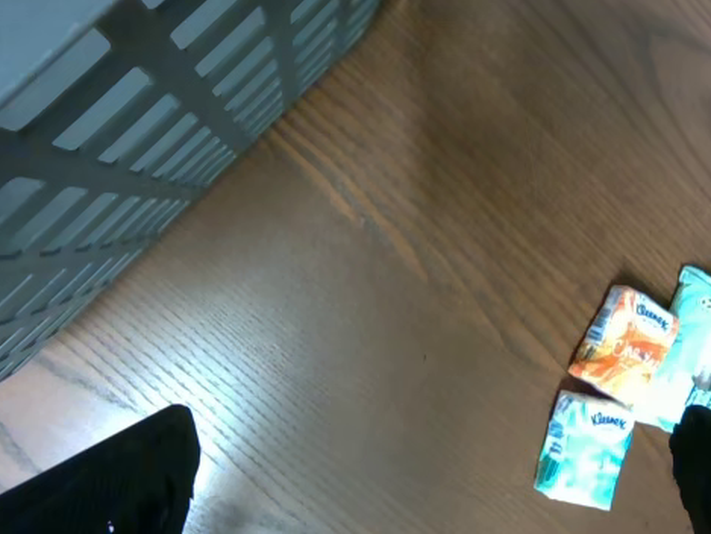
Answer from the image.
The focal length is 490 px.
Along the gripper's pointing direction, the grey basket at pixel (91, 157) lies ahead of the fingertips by 6 cm.
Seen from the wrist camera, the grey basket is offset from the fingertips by 9 cm to the left.
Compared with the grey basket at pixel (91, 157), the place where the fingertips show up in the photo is lower.
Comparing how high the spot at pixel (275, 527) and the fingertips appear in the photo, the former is lower.
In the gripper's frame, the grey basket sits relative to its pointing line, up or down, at 4 cm up.
